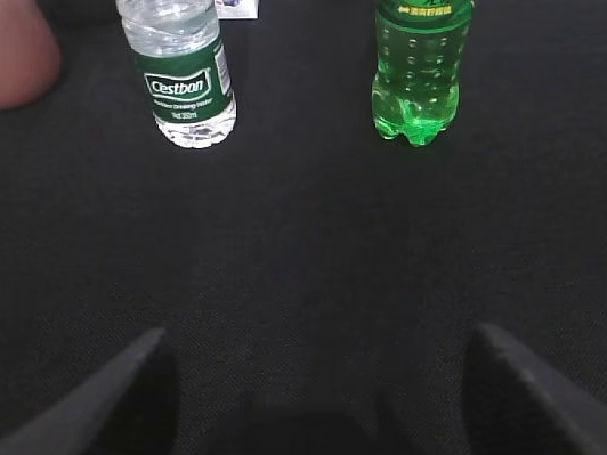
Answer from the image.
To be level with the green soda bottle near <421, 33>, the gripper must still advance 24.5 cm.
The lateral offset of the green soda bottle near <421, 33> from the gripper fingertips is 6.1 cm to the right.
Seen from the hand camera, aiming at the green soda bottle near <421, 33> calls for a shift up.
